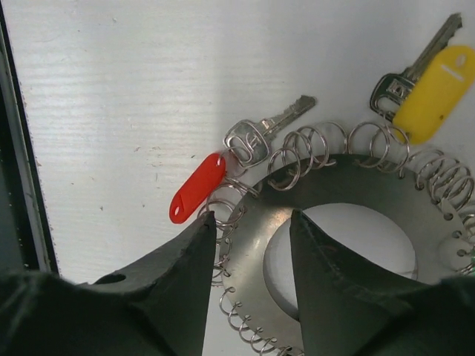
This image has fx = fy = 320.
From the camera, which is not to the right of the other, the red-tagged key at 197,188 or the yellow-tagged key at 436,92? The red-tagged key.
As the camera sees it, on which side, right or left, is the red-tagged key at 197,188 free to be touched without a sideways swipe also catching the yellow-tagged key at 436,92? Left.
